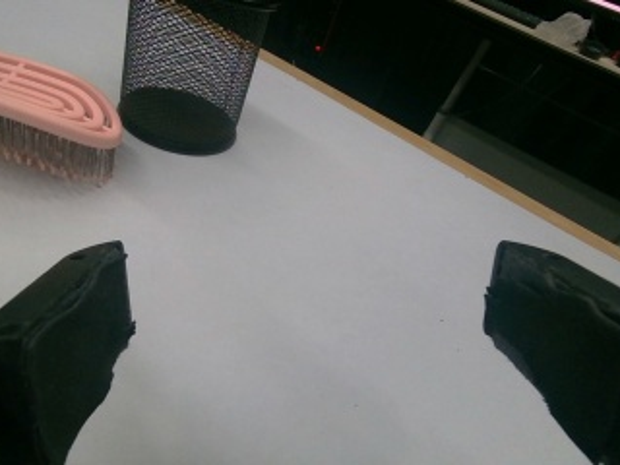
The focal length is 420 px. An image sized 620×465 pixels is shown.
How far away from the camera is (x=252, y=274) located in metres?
0.207

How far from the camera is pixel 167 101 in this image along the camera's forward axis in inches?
9.70

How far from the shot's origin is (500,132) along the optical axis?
1.657m

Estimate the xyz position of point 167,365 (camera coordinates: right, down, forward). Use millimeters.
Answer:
(-54, 50, 154)

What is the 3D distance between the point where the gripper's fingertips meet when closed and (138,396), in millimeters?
83

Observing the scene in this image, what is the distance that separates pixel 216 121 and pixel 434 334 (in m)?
0.179

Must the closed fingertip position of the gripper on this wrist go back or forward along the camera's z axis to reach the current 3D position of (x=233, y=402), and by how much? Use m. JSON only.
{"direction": "forward", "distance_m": 0.041}

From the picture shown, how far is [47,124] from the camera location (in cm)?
18.4

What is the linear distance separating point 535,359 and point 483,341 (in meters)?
0.163

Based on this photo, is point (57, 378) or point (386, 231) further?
point (386, 231)

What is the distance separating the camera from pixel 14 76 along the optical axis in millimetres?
203

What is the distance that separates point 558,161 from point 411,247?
1573 mm

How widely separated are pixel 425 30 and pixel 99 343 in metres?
1.721

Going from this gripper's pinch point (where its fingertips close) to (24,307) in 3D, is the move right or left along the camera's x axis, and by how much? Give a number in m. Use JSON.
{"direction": "left", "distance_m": 0.043}

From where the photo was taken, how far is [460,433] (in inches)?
7.21

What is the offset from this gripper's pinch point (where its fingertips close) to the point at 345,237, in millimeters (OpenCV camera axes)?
(23, -4, 148)

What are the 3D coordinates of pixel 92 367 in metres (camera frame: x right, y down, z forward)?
(-0.039, 0.024, 0.072)

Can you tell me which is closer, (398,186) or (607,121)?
(398,186)

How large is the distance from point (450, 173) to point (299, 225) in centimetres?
21.2

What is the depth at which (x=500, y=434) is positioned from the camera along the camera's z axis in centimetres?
19.1

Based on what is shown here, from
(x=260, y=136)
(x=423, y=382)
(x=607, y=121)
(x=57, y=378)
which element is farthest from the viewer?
(x=607, y=121)

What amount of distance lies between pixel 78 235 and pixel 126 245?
0.022 m

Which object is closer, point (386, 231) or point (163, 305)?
point (163, 305)

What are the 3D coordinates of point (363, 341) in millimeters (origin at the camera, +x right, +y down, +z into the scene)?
(25, 51, 201)

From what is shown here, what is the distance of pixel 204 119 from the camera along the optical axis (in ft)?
0.847

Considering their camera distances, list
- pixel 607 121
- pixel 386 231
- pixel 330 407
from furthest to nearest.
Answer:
1. pixel 607 121
2. pixel 386 231
3. pixel 330 407

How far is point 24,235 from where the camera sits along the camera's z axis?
0.567 feet
